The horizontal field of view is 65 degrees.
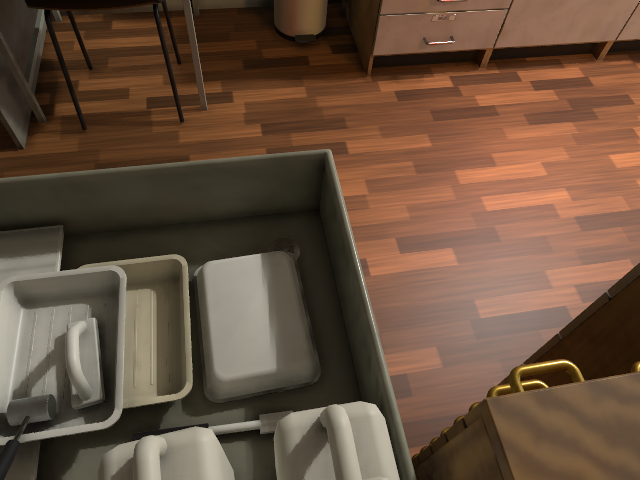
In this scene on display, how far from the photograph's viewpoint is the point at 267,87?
2.146 meters

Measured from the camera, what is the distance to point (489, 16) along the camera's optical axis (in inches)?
81.13

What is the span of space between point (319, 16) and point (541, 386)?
2.057m

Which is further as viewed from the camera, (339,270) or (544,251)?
(544,251)

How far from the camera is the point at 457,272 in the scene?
1697 millimetres

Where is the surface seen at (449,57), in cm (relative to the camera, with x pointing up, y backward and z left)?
(83.2, -229.0, -59.1)

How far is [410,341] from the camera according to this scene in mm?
1550

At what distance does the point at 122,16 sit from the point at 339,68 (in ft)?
3.466

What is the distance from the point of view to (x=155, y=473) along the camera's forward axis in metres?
0.430

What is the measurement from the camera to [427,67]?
7.509 feet

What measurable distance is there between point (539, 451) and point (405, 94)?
1.935 m

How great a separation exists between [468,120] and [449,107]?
0.102 metres

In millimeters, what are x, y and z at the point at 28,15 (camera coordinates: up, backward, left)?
(925, -2068, 1201)

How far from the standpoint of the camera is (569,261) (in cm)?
175.1

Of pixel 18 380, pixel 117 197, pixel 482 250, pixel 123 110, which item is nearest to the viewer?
pixel 18 380

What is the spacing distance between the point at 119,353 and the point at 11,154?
1.545 meters

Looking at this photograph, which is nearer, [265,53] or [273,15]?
[265,53]

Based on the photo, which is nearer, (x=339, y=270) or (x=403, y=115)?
(x=339, y=270)

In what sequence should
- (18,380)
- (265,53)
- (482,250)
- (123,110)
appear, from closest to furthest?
(18,380) → (482,250) → (123,110) → (265,53)

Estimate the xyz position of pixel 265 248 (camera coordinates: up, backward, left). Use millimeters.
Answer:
(-15, -879, 95)

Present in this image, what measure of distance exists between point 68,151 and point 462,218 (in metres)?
1.483

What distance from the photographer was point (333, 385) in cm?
75.4

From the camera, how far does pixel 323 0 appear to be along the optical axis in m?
2.215
